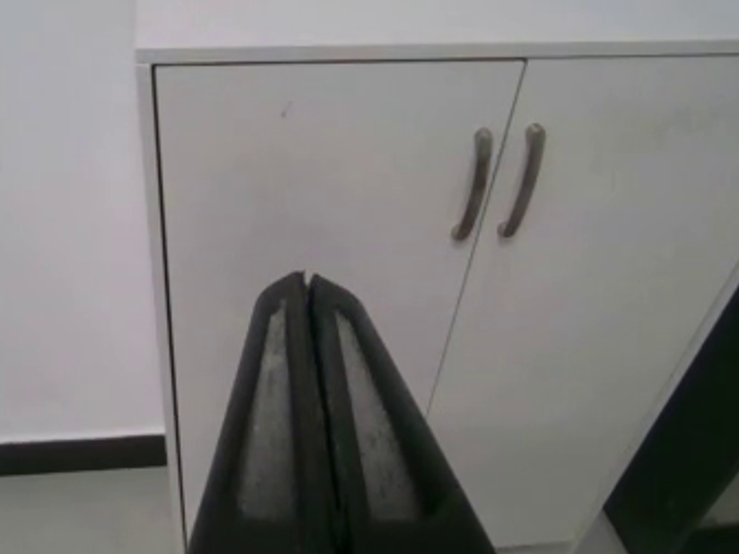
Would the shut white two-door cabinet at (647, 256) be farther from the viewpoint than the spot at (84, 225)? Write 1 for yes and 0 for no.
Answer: 0
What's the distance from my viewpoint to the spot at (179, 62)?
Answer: about 43.5 cm
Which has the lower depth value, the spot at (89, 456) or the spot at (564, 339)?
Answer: the spot at (564, 339)
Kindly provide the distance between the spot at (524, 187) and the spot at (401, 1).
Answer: about 16.2 cm
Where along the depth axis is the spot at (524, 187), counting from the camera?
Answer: about 56.6 cm
